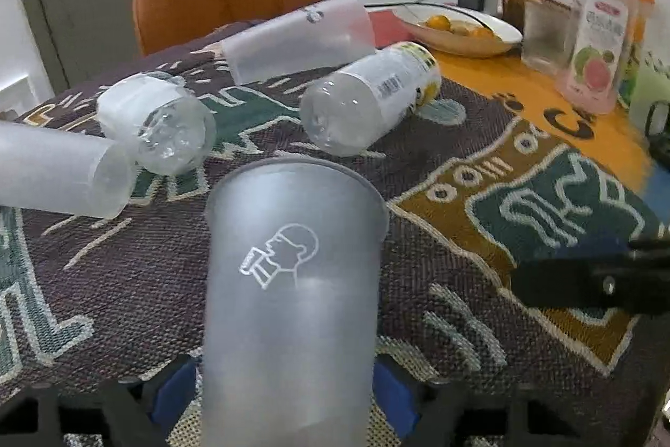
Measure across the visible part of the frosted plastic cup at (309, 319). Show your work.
Actual size ≈ 5.6 cm
Opposite edges: (206, 317), (376, 321)
Size in pixels = √((376 - 206)² + (321 - 317)²) = 170 px
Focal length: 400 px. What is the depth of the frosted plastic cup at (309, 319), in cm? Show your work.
Depth = focal length × actual size / size in pixels = 400 × 5.6 / 170 = 13.2 cm
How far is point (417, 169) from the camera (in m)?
0.271
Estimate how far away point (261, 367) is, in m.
0.115
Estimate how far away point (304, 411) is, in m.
0.110
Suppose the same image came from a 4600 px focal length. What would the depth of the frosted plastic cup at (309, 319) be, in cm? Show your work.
Depth = focal length × actual size / size in pixels = 4600 × 5.6 / 170 = 151.5 cm
